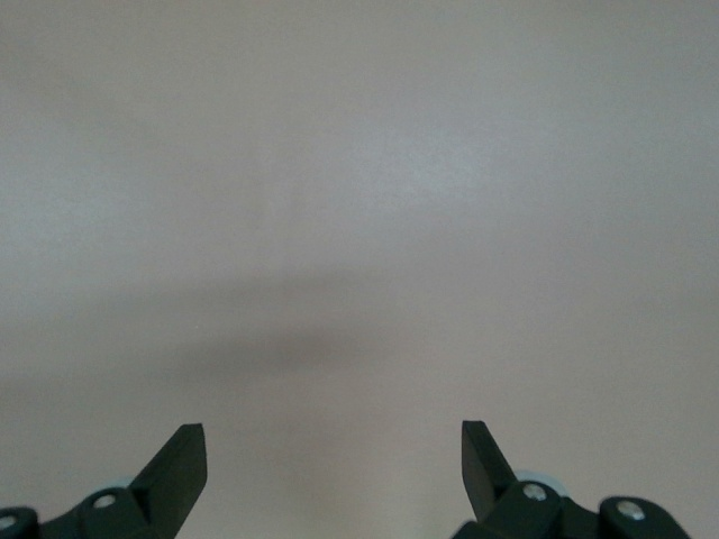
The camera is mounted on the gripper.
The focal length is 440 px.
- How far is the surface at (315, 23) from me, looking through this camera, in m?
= 0.563
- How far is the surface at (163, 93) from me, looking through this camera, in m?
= 0.578
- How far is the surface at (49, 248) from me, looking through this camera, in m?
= 0.609
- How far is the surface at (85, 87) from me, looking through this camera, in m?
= 0.578
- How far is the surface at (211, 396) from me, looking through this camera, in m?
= 0.635
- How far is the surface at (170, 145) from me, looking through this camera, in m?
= 0.587
